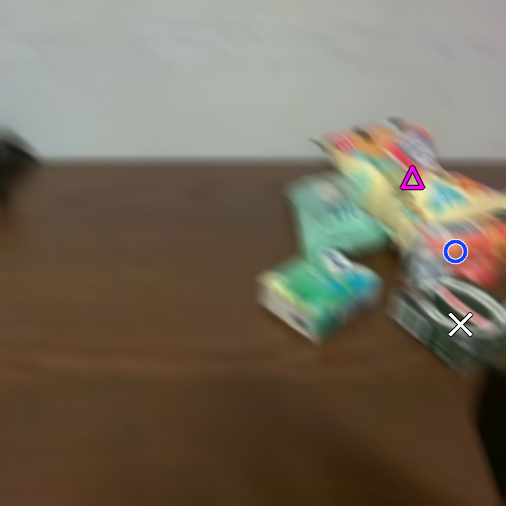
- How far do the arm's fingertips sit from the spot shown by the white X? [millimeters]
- 287 mm
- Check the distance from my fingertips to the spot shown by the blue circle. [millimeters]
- 332 mm
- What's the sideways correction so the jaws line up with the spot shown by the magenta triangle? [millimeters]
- Right 185 mm
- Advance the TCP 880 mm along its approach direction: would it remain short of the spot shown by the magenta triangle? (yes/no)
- No
